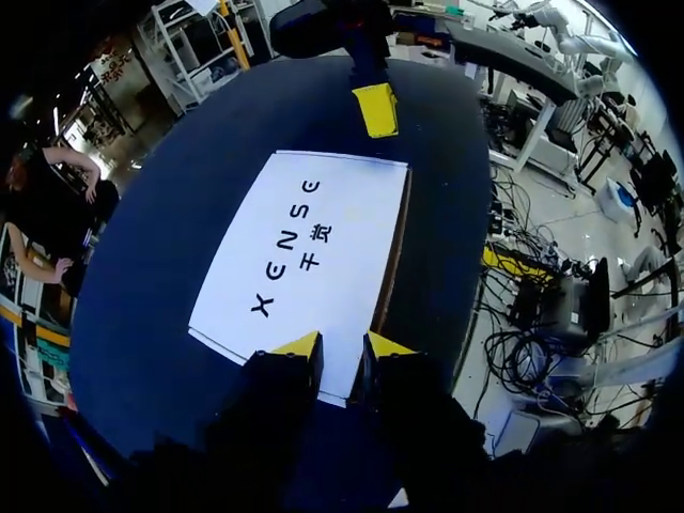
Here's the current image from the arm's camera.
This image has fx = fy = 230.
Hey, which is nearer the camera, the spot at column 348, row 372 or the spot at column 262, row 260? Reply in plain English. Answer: Going with the spot at column 348, row 372.
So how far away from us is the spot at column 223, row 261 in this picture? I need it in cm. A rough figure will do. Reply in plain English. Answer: The spot at column 223, row 261 sits about 17 cm away.
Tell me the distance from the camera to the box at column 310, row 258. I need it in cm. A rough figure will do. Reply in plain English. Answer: 16 cm.
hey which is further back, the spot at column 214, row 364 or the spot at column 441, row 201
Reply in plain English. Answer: That's the spot at column 441, row 201.
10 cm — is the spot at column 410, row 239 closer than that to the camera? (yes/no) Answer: no
